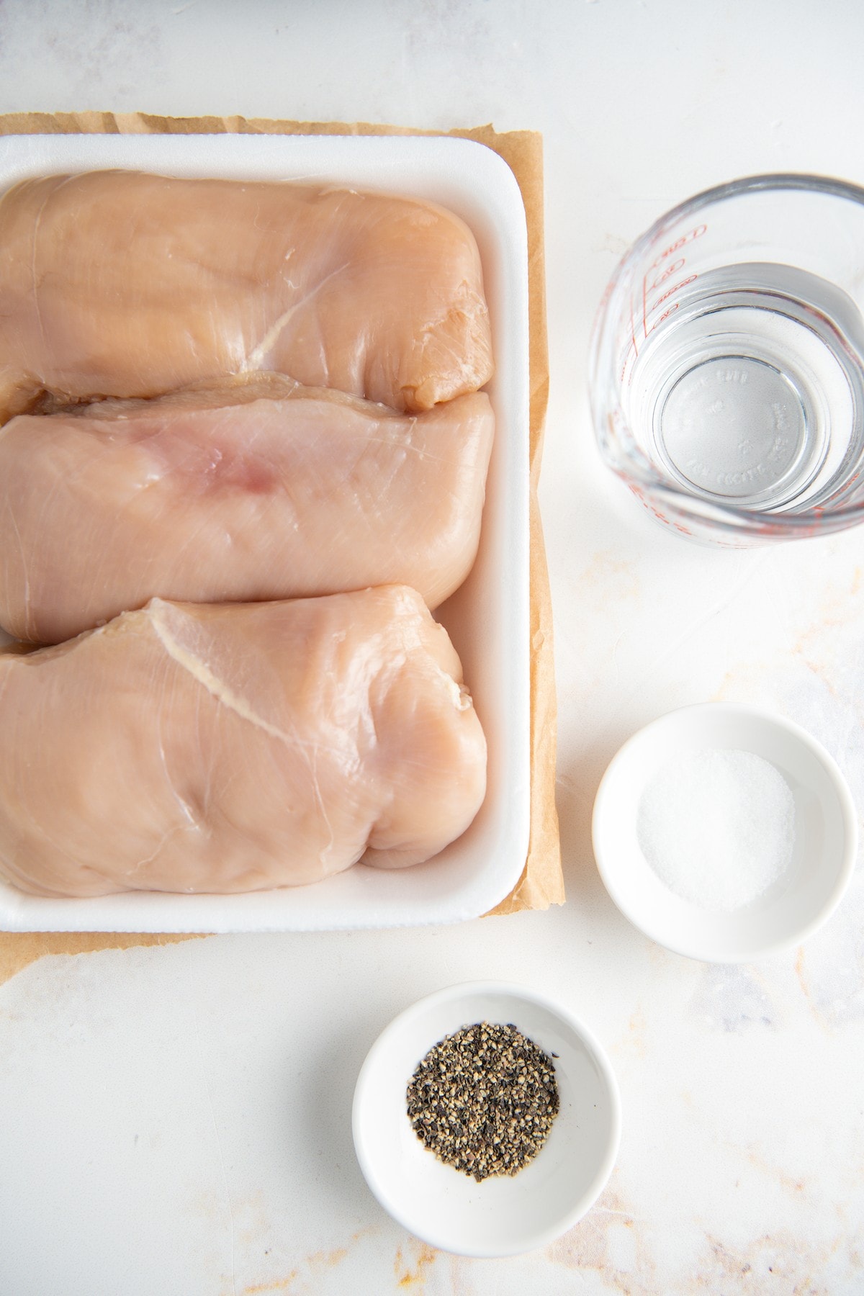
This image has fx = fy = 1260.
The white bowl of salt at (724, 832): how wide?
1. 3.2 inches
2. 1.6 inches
1
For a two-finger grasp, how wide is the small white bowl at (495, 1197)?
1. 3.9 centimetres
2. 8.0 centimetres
2
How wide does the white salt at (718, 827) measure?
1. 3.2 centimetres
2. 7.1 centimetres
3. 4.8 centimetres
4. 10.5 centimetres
3
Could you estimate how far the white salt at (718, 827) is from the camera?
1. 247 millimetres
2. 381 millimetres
2
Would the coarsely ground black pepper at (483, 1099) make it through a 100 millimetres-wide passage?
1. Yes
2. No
1
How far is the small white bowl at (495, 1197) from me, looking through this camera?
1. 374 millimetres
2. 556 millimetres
1
